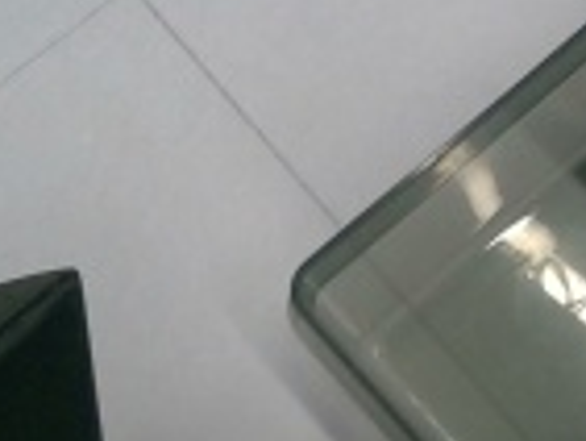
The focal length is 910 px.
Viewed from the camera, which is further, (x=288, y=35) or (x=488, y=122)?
(x=288, y=35)

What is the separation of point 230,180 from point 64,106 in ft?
0.140

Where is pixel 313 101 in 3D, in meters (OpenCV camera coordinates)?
(0.005, -0.024, 0.187)

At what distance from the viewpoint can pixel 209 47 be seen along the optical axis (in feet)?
0.653

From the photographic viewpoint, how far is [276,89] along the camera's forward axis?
0.191 m

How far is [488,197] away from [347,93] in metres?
0.043

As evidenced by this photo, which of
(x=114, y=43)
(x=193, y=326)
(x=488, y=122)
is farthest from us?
(x=114, y=43)

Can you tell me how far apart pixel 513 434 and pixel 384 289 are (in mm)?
36

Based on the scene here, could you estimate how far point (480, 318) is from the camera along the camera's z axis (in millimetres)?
160

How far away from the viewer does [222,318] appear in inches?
6.91

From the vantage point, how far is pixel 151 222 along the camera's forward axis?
0.187m

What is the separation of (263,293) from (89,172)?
47 millimetres

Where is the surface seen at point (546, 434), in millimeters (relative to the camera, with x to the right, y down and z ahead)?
(44, 37, 150)

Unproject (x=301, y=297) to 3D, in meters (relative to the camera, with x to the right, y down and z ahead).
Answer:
(0.002, 0.011, 0.129)

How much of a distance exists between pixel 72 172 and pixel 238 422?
0.065 meters

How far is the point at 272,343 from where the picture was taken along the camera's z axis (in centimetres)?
17.1

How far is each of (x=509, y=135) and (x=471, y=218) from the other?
0.027 meters

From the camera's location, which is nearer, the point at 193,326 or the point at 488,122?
the point at 488,122

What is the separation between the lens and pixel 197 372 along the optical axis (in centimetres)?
17.3

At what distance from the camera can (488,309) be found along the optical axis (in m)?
0.160

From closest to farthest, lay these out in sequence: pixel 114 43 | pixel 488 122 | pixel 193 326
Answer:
pixel 488 122 → pixel 193 326 → pixel 114 43

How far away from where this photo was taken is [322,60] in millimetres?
190
